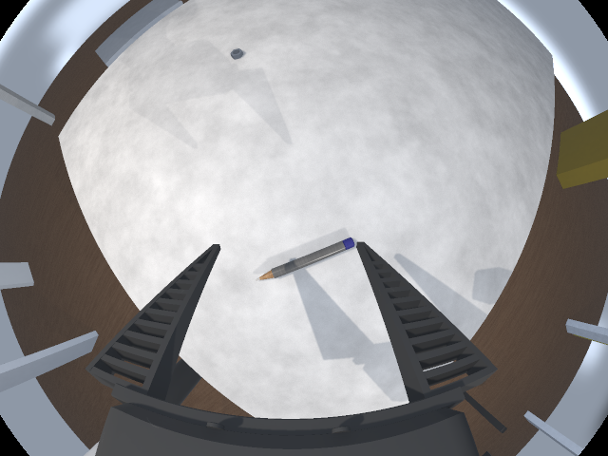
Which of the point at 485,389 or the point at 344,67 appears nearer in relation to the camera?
the point at 344,67

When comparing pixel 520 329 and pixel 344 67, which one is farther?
pixel 520 329

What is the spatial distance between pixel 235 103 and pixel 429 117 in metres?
0.26

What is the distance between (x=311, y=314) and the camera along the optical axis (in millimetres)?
224

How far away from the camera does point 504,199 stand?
0.757 feet

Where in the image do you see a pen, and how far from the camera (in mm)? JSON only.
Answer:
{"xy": [309, 259], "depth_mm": 217}

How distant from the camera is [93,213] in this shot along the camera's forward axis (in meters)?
0.23

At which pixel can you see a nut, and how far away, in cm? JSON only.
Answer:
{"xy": [237, 53], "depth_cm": 24.8}

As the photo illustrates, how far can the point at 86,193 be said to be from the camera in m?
0.24

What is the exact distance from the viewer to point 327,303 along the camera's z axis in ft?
0.74

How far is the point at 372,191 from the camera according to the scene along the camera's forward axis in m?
0.23

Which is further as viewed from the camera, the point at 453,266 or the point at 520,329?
the point at 520,329

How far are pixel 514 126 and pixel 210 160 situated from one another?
19.60 inches

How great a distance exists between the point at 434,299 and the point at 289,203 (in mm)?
204

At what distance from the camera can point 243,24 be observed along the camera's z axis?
0.834 ft

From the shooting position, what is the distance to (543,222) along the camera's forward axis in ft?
3.36

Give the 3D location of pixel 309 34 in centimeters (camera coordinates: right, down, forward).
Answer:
(0.8, -29.7, 25.0)

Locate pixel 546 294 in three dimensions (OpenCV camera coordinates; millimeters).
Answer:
(2028, 560, 983)

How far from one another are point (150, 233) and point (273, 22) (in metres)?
0.38
